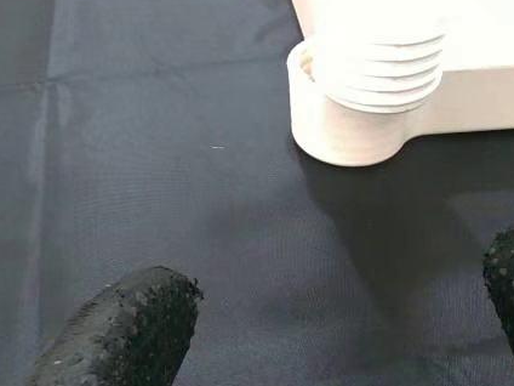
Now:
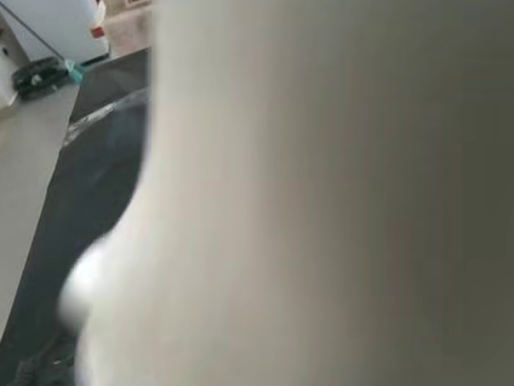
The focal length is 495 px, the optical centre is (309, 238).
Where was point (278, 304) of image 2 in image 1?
out of view
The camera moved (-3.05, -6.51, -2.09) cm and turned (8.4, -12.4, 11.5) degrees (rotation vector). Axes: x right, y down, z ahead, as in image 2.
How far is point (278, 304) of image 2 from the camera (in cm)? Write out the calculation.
Same point in image 1: out of view, so can't triangulate
Estimated depth: about 6.1 cm
